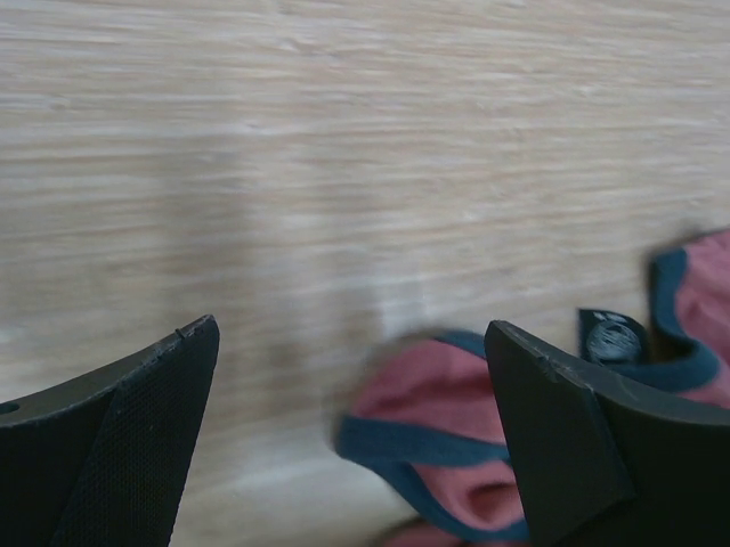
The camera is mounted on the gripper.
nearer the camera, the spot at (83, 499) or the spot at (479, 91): The spot at (83, 499).
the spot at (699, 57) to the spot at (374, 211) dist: 24.3 cm.
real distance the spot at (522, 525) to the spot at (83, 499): 16.4 cm.
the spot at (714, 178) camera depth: 27.3 cm.
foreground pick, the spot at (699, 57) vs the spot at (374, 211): The spot at (374, 211).
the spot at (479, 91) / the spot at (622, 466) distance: 18.8 cm.
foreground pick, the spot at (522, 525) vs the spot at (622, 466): The spot at (622, 466).
